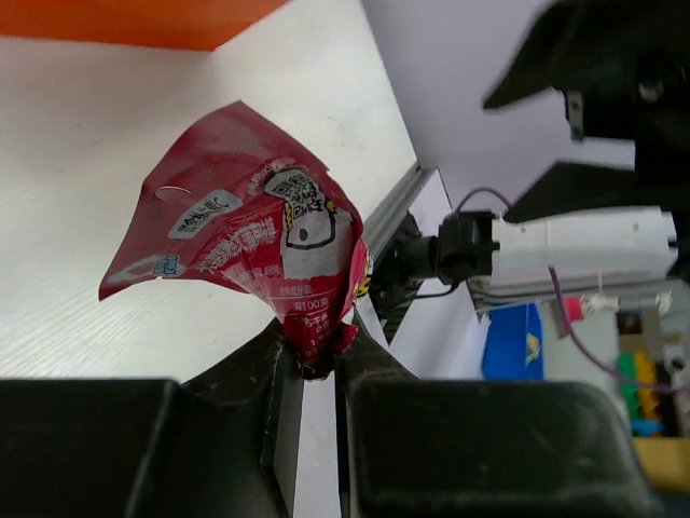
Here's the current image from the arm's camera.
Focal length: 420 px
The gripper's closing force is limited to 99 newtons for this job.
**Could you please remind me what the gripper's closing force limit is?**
The gripper's closing force is limited to 99 newtons.

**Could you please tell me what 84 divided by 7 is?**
84 divided by 7 is 12.

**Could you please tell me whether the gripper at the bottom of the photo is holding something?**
Yes, the gripper is holding something between its jaws.

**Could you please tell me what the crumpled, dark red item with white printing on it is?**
It is a crumpled plastic wrapper or packet.

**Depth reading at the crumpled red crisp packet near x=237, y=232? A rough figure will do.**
That's 114 millimetres.

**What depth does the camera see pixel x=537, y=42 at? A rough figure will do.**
Estimated at 241 millimetres.

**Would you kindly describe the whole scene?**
A black gripper holds a crumpled red wrapper above a pale, flat surface, with part of an orange object at the top left. On the right are other black and white robot parts with a purple cable. The blurry background includes a blue object and some other colourful items.

